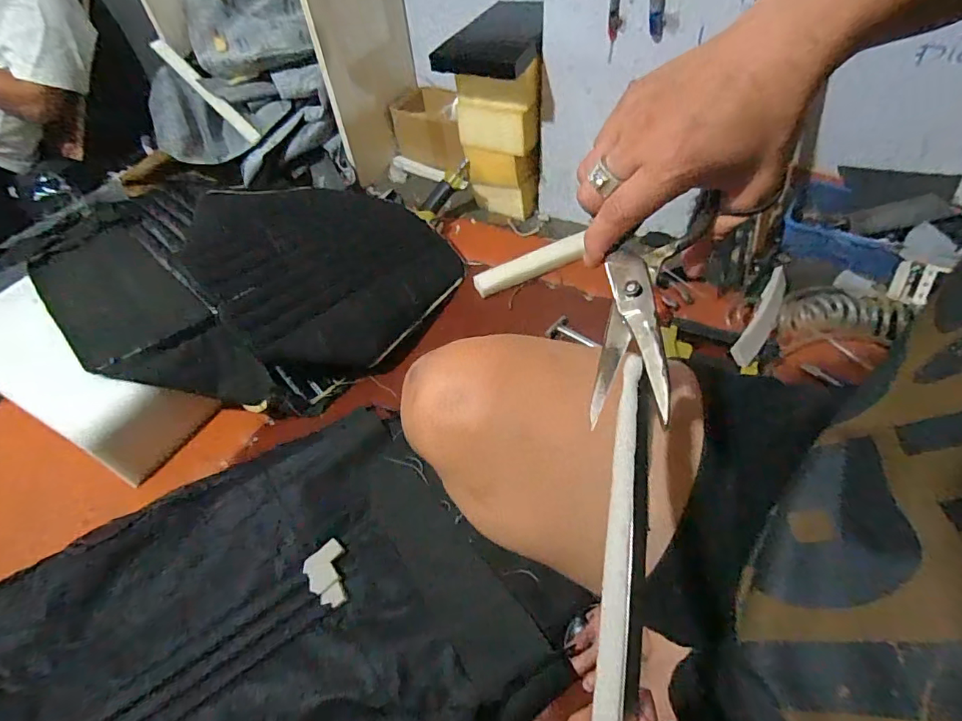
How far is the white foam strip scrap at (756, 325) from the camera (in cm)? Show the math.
Endpoints: (785, 278), (738, 365)
Actual size ≈ 15.9 cm
Size in pixels = √((785 - 738)² + (365 - 278)²) = 99 px
Focal length ≈ 490 px
Depth = focal length × actual size / size in pixels = 490 × 15.9 / 99 = 78.7 cm
